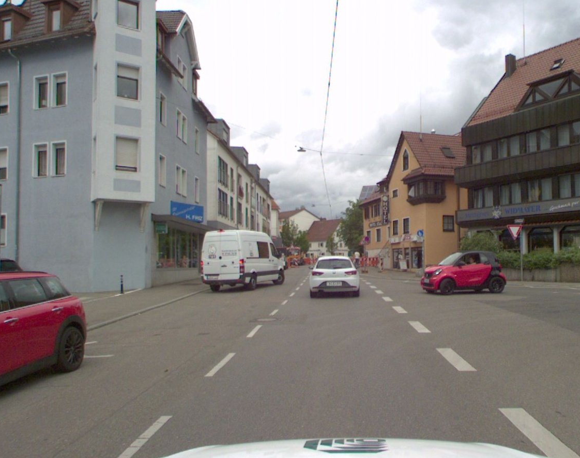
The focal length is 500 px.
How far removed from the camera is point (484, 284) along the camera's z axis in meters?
17.0

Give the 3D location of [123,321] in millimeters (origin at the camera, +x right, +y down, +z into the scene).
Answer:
(-4241, 2379, 13379)

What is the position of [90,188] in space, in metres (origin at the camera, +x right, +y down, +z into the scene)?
(-8.39, -1.66, 22.46)

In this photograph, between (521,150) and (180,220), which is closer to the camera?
(180,220)

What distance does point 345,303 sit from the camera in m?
14.8

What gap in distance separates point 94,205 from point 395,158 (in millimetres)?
28101

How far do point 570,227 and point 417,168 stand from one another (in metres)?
13.5

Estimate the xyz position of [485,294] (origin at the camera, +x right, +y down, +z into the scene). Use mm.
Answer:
(6760, 2220, 16585)

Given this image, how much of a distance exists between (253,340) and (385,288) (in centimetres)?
1272

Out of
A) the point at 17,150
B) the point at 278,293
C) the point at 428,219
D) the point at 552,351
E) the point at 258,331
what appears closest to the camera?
the point at 552,351

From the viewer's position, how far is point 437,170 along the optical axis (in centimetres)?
3878

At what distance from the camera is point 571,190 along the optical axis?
26.9 metres

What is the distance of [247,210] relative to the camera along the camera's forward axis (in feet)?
192

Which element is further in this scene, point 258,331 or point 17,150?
point 17,150

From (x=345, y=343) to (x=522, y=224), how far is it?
64.7 feet

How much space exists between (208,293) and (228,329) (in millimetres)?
11202

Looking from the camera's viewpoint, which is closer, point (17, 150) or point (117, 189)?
point (117, 189)

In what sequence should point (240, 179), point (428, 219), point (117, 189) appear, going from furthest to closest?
point (240, 179) → point (428, 219) → point (117, 189)

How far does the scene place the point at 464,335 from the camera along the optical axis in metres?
8.75

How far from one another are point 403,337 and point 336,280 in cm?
771

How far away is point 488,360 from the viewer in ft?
21.8

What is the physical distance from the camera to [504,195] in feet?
100.0

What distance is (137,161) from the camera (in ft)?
73.6
